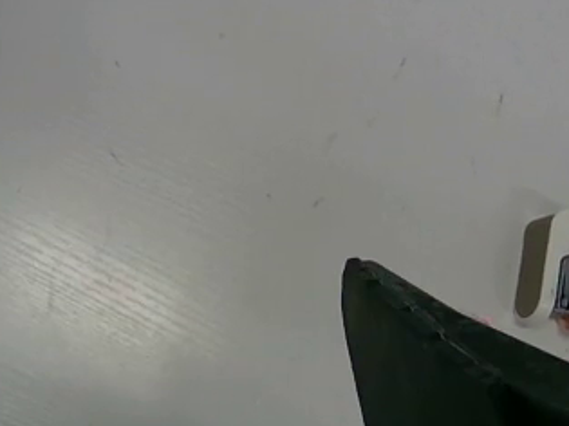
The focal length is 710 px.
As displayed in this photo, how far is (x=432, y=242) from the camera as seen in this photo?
0.420 meters

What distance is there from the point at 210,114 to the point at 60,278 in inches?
4.96

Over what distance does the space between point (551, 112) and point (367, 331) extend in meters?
0.363

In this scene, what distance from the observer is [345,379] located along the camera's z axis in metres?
0.393

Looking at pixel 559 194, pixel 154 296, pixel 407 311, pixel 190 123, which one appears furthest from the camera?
pixel 559 194

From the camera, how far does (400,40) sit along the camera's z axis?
44.4cm

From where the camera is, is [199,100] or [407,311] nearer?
[407,311]

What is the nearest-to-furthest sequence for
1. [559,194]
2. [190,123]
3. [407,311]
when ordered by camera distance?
[407,311] → [190,123] → [559,194]

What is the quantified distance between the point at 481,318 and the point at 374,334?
30.3 centimetres

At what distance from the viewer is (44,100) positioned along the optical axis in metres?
0.387

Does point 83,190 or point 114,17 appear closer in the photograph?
point 83,190

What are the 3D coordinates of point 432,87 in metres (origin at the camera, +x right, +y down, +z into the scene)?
(0.087, -0.076, 0.442)

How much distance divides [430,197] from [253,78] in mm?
123

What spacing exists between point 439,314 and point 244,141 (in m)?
0.304

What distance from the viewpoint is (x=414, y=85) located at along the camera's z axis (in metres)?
0.439

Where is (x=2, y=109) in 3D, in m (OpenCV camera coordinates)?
(-0.158, -0.059, 0.380)

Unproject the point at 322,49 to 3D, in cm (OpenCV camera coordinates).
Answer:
(2.2, -9.8, 43.1)

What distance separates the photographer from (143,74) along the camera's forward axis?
403 millimetres

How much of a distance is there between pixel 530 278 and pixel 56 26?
30.3cm

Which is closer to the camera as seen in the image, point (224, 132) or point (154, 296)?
point (154, 296)

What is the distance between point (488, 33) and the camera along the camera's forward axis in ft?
1.504

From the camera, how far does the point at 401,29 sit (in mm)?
446

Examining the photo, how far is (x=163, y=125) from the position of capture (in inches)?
15.72
